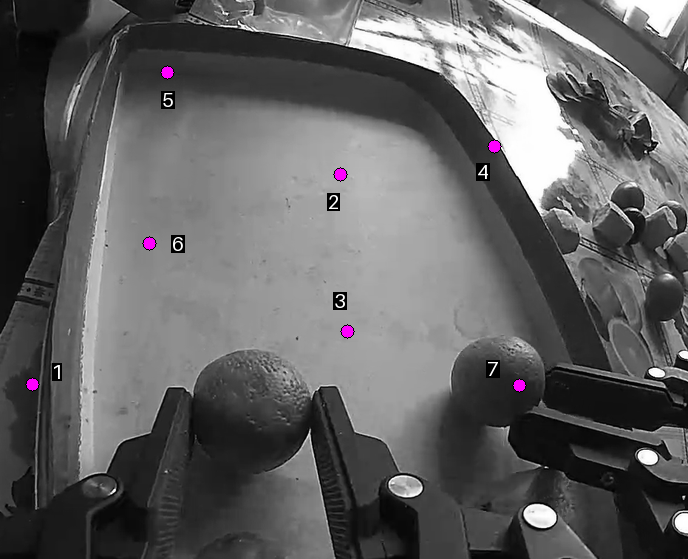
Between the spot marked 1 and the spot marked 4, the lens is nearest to the spot marked 1.
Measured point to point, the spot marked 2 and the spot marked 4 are 9.6 cm apart.
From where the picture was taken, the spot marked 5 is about 21.8 cm away.
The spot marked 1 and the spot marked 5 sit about 17.9 cm from each other.
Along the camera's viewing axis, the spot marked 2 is 22.1 cm out.
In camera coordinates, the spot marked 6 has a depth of 16.0 cm.
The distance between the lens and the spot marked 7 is 14.3 cm.
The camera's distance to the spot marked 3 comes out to 16.9 cm.
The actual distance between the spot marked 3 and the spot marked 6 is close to 8.1 cm.
